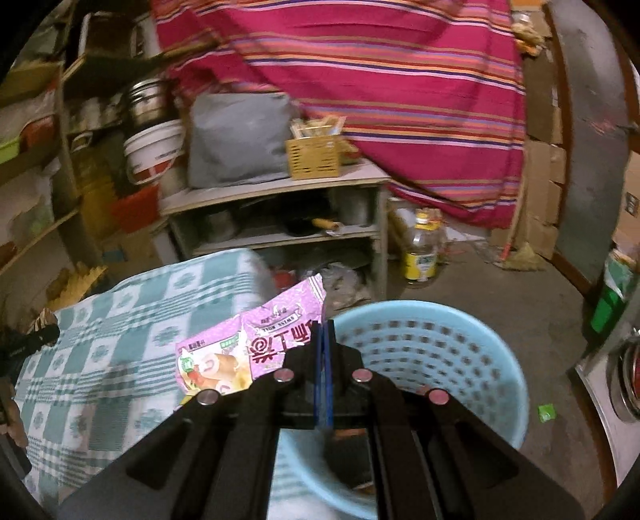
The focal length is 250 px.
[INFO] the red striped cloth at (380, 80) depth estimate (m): 0.802
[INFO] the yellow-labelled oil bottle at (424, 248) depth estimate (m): 1.003
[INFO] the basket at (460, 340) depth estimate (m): 0.262
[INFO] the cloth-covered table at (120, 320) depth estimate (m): 0.350
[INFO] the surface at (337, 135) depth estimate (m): 0.661
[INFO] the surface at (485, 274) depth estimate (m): 1.074
